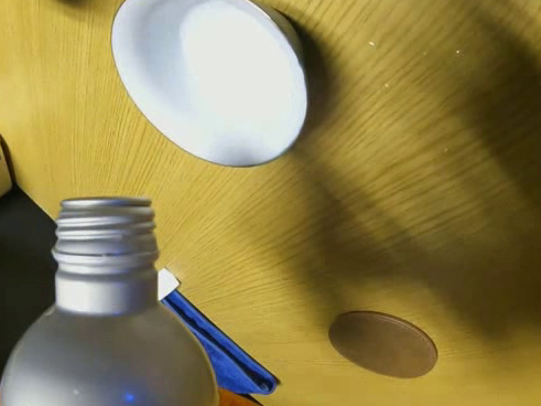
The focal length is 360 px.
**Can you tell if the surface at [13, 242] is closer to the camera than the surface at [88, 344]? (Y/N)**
N

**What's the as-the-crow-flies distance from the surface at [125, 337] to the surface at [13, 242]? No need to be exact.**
52 centimeters

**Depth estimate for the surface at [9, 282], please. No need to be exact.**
40 centimeters

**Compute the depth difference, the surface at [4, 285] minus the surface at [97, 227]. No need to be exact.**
32 centimeters

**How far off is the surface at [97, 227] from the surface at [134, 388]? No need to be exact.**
5 centimeters

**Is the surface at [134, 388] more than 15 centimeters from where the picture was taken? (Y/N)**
N

